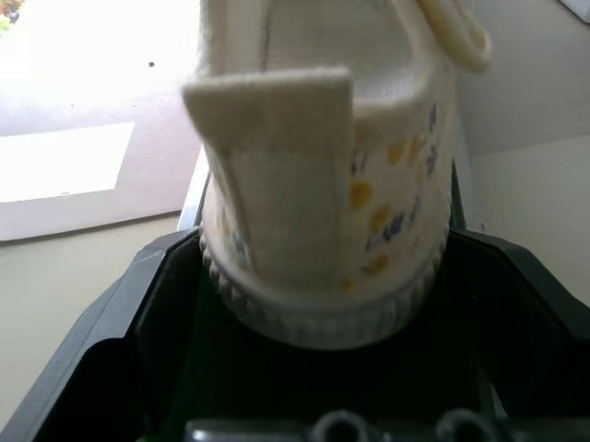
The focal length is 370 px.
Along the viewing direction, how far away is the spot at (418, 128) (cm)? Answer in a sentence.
The spot at (418, 128) sits 6.4 centimetres from the camera.
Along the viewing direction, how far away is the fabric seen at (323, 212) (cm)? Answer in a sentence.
The fabric seen at (323, 212) sits 5.8 centimetres from the camera.
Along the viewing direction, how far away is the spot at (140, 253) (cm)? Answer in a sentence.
The spot at (140, 253) sits 7.6 centimetres from the camera.
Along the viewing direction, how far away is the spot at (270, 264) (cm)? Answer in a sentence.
The spot at (270, 264) sits 6.6 centimetres from the camera.
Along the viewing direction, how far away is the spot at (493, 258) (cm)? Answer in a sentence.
The spot at (493, 258) sits 7.3 centimetres from the camera.
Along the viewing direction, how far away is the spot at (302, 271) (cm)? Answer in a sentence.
The spot at (302, 271) sits 6.6 centimetres from the camera.
